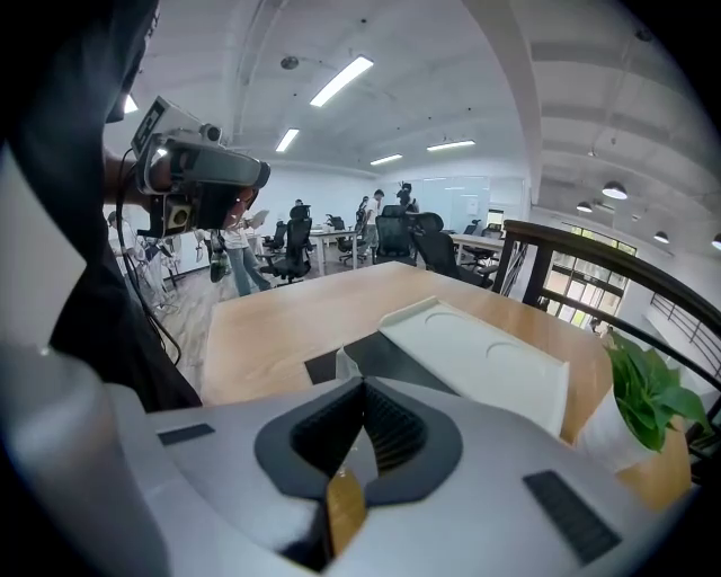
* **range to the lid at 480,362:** 18.1 centimetres
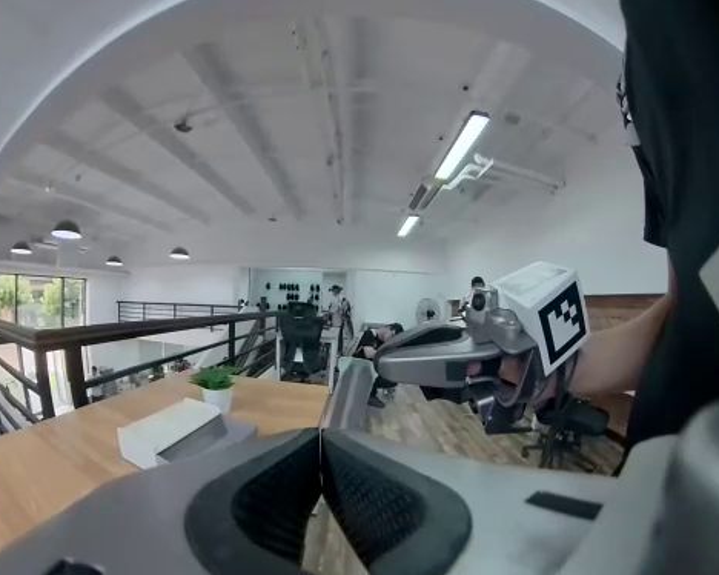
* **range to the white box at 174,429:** 39.3 centimetres
